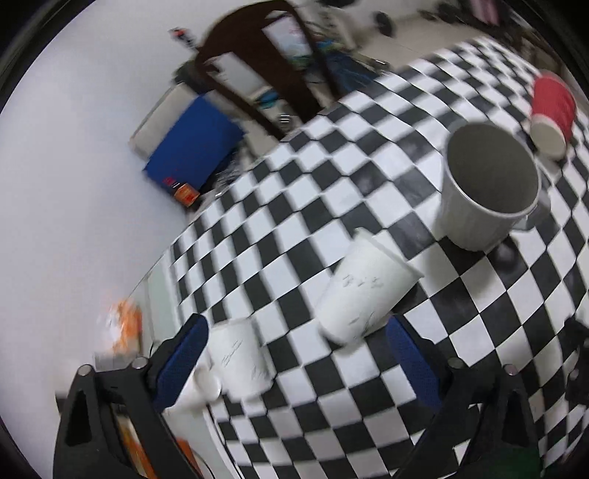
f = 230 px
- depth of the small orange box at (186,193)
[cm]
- around 94.7 cm
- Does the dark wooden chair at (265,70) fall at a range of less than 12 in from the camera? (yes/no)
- no
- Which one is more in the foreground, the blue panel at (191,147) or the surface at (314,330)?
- the surface at (314,330)
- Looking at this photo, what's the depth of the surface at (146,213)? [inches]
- around 29.4 in
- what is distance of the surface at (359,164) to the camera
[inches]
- around 11.2 in
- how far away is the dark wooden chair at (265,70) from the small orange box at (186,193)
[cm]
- around 64.5 cm
